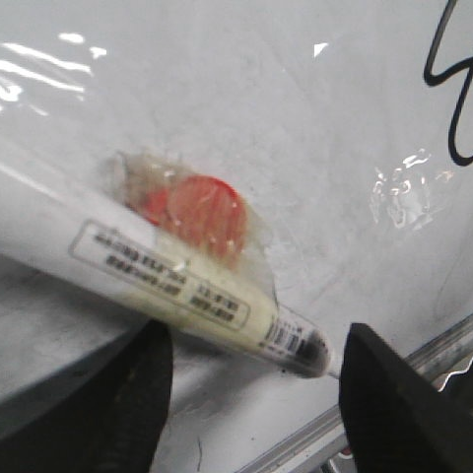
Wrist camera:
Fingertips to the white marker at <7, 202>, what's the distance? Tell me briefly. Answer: The straight-line distance between the gripper tips and the white marker at <7, 202> is 6.8 cm.
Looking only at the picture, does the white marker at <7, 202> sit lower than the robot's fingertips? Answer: No.
